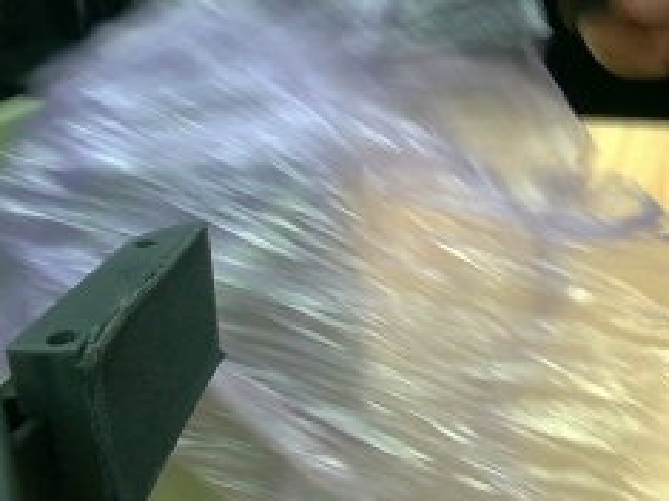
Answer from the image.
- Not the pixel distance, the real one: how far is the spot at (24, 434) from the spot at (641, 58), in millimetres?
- roughly 237 mm
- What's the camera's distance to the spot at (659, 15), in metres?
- It's 0.20 m away.
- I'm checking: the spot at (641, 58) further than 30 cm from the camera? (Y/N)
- N
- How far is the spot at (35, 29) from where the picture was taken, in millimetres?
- It's roughly 2249 mm from the lens.
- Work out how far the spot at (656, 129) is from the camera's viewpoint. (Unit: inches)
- Looks like 20 in.
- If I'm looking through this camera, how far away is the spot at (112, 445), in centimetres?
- The spot at (112, 445) sits about 7 cm away.
